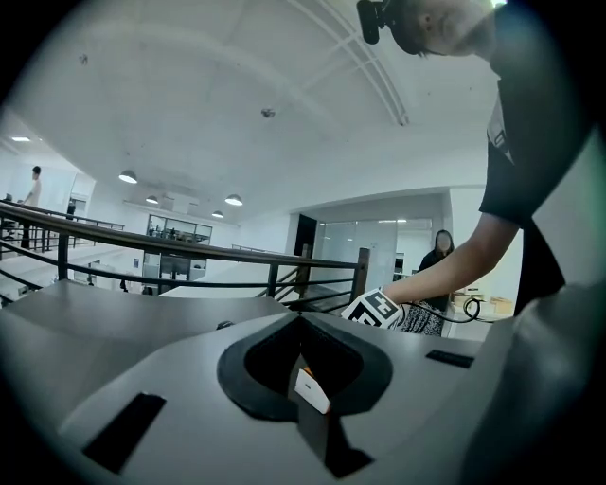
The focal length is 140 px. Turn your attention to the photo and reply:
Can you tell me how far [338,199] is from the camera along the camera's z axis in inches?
104.38

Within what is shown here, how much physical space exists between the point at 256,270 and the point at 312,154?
9.904 feet

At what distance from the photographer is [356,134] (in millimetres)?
2389

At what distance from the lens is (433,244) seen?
2821 mm

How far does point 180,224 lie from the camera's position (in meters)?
4.92

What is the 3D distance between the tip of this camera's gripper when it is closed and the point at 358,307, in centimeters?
15.5

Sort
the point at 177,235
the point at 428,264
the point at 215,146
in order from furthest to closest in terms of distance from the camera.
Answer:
1. the point at 177,235
2. the point at 215,146
3. the point at 428,264

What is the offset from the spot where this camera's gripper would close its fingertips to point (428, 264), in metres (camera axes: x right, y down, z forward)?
(1.380, 0.174, 1.130)

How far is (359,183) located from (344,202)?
46.9cm

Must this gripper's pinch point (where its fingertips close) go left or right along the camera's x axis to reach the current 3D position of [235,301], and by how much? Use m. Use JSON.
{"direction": "left", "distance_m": 0.363}

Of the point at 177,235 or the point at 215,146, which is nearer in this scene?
the point at 215,146

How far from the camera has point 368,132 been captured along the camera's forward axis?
7.194 feet

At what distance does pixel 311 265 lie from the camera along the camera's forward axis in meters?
1.34

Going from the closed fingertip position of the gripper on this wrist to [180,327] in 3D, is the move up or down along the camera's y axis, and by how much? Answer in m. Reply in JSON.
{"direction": "down", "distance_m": 0.227}

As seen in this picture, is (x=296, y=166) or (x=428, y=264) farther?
(x=296, y=166)

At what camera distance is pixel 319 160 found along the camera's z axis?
3.06 metres

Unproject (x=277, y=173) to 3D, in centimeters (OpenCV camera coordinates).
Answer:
(-73.4, -228.2, 434.7)

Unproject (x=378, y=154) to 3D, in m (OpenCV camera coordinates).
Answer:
(1.351, -1.550, 2.071)

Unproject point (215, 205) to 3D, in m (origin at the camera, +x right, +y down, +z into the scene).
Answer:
(-3.770, -1.723, 5.689)

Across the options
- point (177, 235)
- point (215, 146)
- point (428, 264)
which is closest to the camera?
point (428, 264)

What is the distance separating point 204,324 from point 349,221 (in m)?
4.67

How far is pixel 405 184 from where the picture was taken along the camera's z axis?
174.8 centimetres

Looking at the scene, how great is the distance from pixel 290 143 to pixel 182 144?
3.05m

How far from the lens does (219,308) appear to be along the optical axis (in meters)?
0.58

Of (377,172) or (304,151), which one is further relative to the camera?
(304,151)

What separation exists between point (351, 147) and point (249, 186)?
4106 mm

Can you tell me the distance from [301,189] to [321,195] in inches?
27.75
